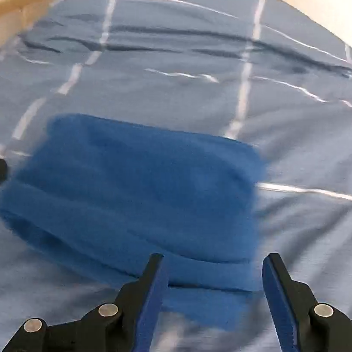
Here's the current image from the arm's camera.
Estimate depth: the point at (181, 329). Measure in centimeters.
20.1 cm.
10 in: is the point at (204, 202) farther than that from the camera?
No.
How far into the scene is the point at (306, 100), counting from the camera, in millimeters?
441 mm.
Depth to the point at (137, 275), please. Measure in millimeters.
168 mm.
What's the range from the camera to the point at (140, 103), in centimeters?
39.0 cm.
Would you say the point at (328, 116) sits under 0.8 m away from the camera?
Yes.
